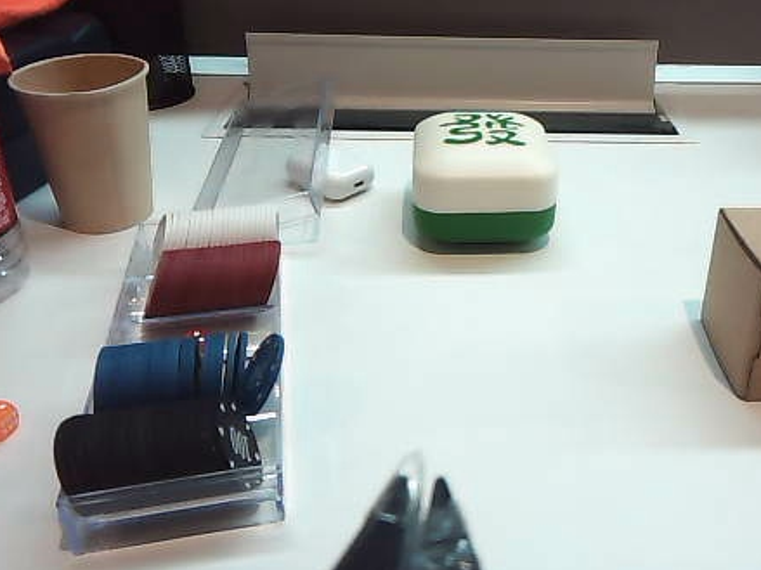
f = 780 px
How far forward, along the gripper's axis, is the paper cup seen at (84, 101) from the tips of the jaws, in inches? ~13.5 in.
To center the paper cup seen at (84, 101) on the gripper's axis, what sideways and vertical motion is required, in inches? Left 8.7 in, down 3.5 in.
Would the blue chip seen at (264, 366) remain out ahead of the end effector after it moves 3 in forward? Yes.
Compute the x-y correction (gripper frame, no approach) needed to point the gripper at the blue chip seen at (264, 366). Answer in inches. Left 3.4 in, down 5.4 in.
